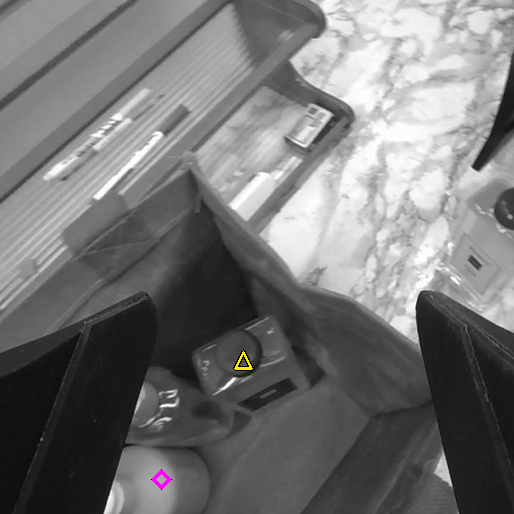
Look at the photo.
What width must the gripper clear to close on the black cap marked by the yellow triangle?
Looks like 35 mm.
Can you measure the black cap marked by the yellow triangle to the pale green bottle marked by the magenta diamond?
Just about 129 mm.
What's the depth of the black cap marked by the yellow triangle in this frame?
The camera is 331 mm from the black cap marked by the yellow triangle.
